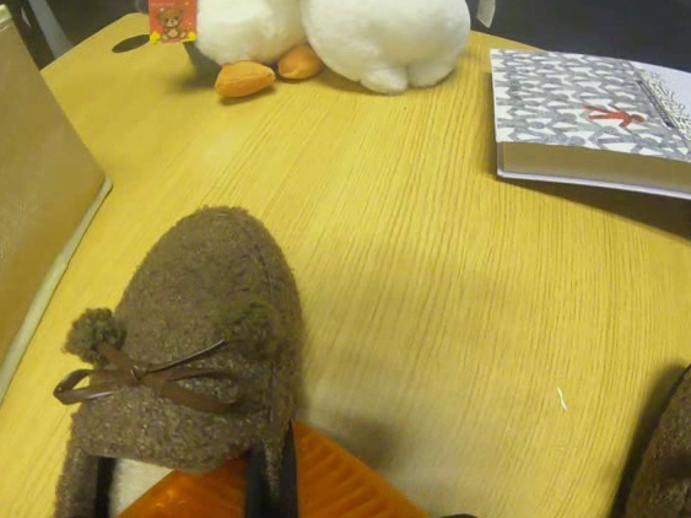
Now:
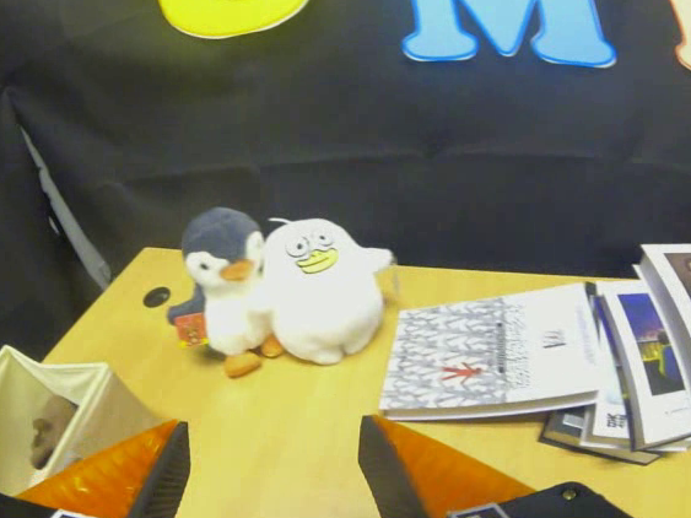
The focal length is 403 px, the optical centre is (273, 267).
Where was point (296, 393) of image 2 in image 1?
[334, 128]
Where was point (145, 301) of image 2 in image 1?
[115, 48]
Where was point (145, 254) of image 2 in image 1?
[125, 19]
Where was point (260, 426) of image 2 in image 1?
[270, 171]
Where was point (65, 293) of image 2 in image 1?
hidden
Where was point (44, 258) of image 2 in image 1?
hidden
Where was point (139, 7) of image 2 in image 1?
out of view
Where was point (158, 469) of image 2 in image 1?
on the gripper
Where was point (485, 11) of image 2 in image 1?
out of view
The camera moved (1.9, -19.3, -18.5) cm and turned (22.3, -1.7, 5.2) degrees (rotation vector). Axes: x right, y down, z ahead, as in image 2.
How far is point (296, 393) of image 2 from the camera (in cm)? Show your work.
In image 1: (334, 128)
Lens distortion: too large to triangulate
Depth by eye ≈ 49.4 cm
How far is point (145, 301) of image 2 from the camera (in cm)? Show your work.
In image 1: (115, 48)
Lens distortion: too large to triangulate
Depth by eye ≈ 72.7 cm
